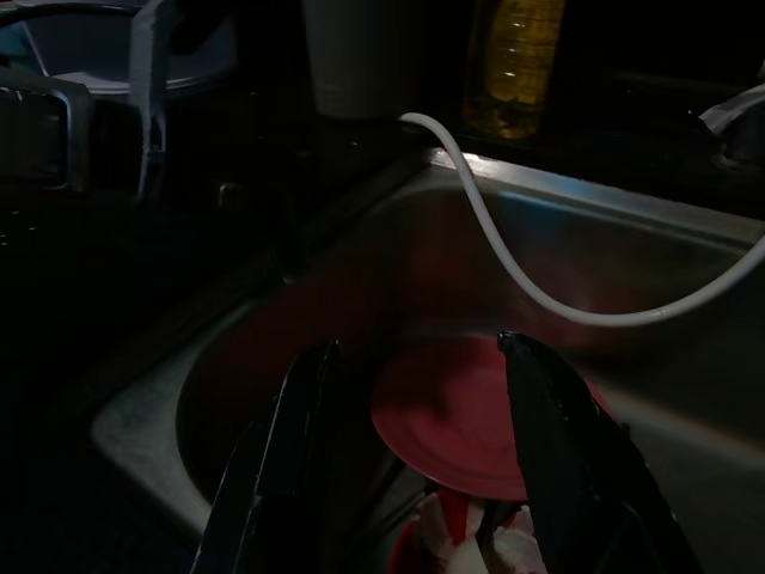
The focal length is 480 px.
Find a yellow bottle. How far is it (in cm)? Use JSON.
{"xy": [514, 41], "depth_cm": 42.3}
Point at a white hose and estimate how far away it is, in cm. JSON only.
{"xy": [630, 319], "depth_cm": 38.5}
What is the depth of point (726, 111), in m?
0.339
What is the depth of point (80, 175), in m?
0.222
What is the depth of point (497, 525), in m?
0.352
